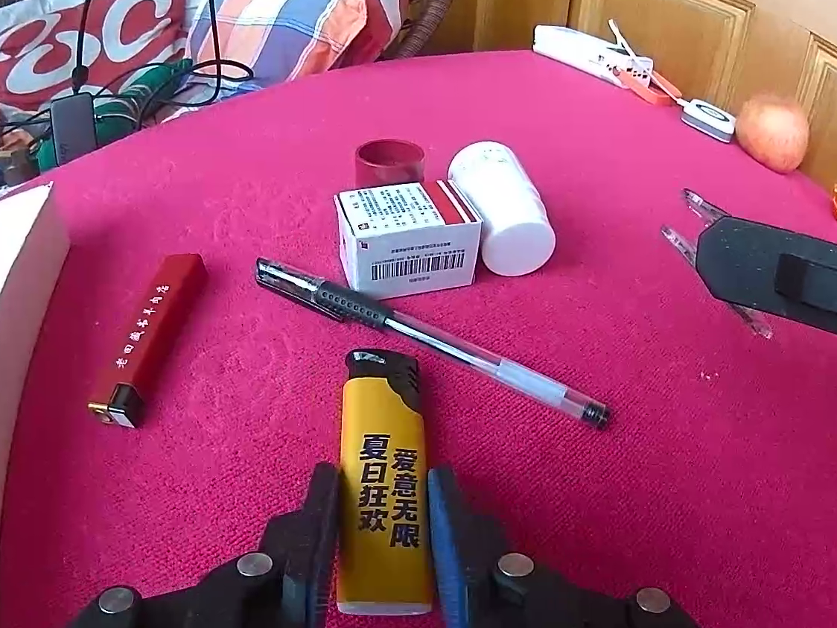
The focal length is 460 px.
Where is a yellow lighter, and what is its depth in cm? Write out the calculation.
Location: (383, 480)
Edge pixels: (343, 482), (425, 482)
Apparent span = 425 - 343 = 82 px
True span ≈ 2.1 cm
Distance = focal length · true span / apparent span = 460 · 2.1 / 82 = 11.8 cm
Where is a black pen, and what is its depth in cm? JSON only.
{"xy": [432, 338], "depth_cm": 15.9}
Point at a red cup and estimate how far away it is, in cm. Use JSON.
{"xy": [389, 159], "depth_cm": 18.5}
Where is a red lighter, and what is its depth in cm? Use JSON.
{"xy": [149, 338], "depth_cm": 15.0}
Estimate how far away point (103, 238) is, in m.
0.213
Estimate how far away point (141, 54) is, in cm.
52.1
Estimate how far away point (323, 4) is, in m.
0.339
